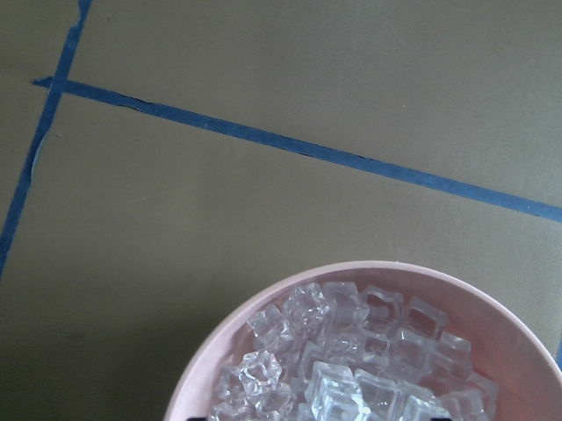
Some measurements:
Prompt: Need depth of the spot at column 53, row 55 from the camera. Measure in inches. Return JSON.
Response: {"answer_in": 11.9}

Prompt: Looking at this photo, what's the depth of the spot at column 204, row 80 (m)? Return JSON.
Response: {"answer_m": 0.302}

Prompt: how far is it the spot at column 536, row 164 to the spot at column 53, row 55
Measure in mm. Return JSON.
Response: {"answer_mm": 366}

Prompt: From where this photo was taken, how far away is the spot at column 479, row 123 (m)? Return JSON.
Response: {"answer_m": 0.298}

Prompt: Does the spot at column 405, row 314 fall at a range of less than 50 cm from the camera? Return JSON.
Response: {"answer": true}

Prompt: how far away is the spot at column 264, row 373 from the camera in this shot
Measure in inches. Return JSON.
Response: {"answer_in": 9.3}

